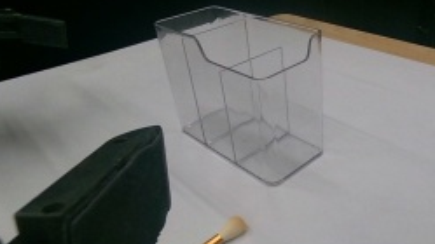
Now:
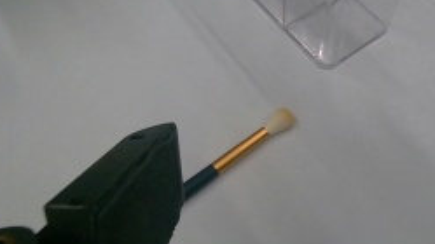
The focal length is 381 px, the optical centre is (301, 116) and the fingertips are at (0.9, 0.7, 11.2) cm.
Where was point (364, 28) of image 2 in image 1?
[302, 153]
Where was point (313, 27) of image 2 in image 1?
[259, 158]
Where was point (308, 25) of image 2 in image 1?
[256, 158]
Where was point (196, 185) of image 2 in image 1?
out of view
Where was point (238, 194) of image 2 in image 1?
out of view
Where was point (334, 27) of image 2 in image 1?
[276, 155]
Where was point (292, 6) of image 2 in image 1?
[242, 147]
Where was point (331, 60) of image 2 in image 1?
[276, 178]
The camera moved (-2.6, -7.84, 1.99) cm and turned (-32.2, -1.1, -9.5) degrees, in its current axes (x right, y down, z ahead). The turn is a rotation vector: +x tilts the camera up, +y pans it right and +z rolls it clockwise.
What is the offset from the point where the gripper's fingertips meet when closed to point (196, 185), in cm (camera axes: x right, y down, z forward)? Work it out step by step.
Match in image 1: out of view, so can't triangulate
Estimated depth ~ 20.3 cm
Right of the camera = (x - centre x) * depth / focal length = (196 - 301) * 20.3 / 381 = -5.6 cm
Down from the camera = (y - centre y) * depth / focal length = (185 - 116) * 20.3 / 381 = 3.7 cm
Offset = (right, down, depth) - fingertips = (-5.6, 3.7, 20.3) - (0.9, 0.7, 11.2) = (-6.5, 3.0, 9.1) cm
Between the fingers? no
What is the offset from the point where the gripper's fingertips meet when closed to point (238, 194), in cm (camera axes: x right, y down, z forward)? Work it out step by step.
Match in image 1: out of view, so can't triangulate
Estimated depth ~ 20.6 cm
Right of the camera = (x - centre x) * depth / focal length = (238 - 301) * 20.6 / 381 = -3.4 cm
Down from the camera = (y - centre y) * depth / focal length = (194 - 116) * 20.6 / 381 = 4.2 cm
Offset = (right, down, depth) - fingertips = (-3.4, 4.2, 20.6) - (0.9, 0.7, 11.2) = (-4.3, 3.5, 9.4) cm
Between the fingers? no
